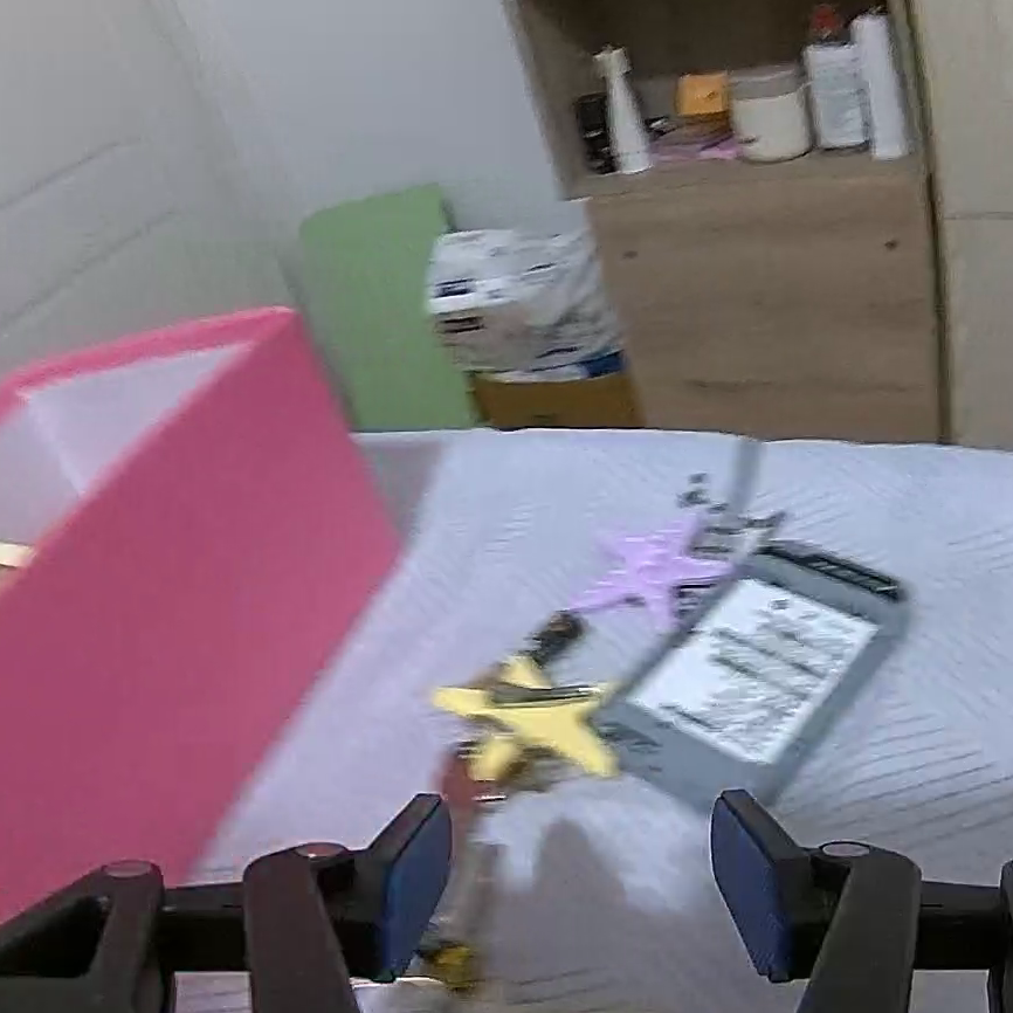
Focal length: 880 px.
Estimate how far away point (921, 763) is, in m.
0.212
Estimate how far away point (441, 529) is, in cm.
34.9
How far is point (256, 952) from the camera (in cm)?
7.0
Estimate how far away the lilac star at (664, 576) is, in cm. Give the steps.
Actual span ≈ 5.0 cm
Edges: (577, 598), (724, 562)
Span in the image = sqrt((724 - 577)^2 + (598 - 562)^2) = 151 px
Depth = focal length * actual span / span in the image = 880 * 5.0 / 151 = 29.1 cm
